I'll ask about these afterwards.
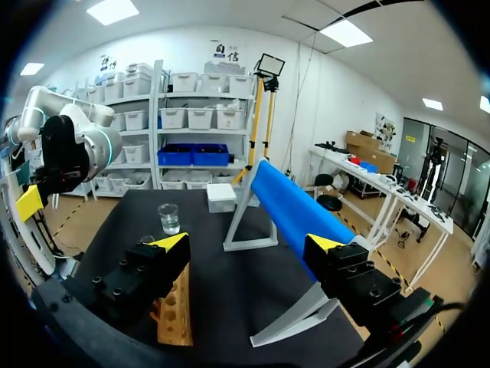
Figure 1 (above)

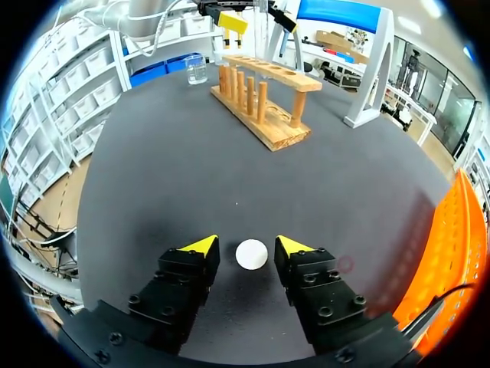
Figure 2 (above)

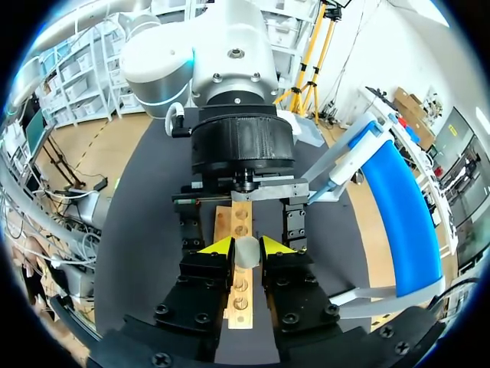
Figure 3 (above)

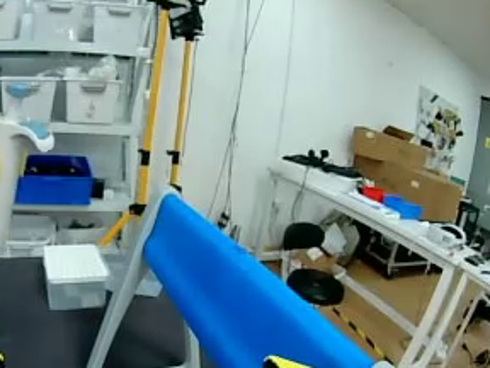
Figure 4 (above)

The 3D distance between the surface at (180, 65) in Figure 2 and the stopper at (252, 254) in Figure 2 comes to one hundred eighty-four centimetres.
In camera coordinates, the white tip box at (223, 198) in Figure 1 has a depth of fifty-nine centimetres.
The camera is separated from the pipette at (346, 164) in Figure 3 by twenty-one centimetres.
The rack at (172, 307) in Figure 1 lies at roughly eighteen centimetres from the camera.
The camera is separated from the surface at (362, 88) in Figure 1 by two hundred fifty centimetres.
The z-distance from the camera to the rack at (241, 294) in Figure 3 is nineteen centimetres.
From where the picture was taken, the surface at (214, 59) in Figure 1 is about one hundred eighty-three centimetres away.
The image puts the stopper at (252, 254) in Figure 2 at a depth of ten centimetres.
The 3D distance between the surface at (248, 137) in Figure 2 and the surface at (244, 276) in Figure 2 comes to seventeen centimetres.
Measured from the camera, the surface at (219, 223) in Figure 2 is fourteen centimetres away.
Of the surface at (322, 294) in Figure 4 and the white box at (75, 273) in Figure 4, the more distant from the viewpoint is the surface at (322, 294) in Figure 4.
